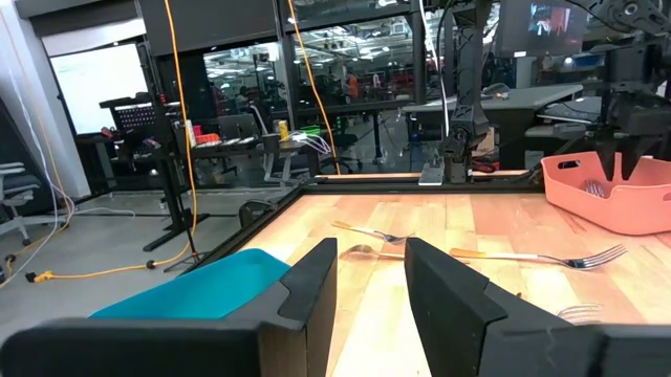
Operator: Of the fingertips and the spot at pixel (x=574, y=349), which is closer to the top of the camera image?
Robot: The fingertips.
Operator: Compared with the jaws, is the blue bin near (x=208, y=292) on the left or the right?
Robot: Left.
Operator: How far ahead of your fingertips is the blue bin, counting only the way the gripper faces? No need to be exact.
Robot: 26 centimetres.
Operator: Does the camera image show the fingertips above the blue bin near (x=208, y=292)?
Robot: Yes.
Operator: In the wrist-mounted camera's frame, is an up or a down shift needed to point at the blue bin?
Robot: Down.
